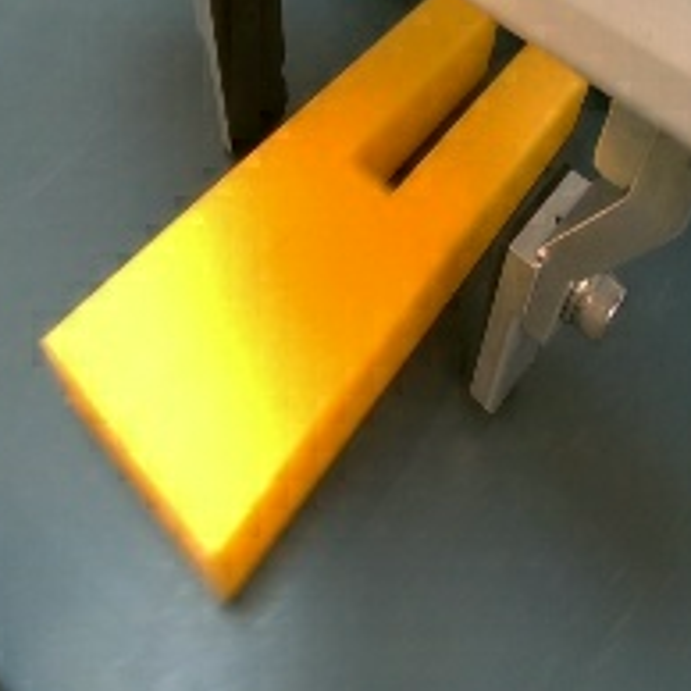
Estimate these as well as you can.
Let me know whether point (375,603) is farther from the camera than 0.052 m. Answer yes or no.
Yes
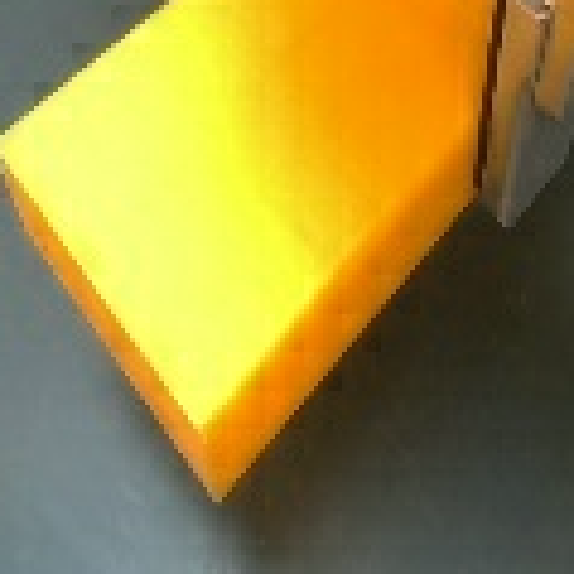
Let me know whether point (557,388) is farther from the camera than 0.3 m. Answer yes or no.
No
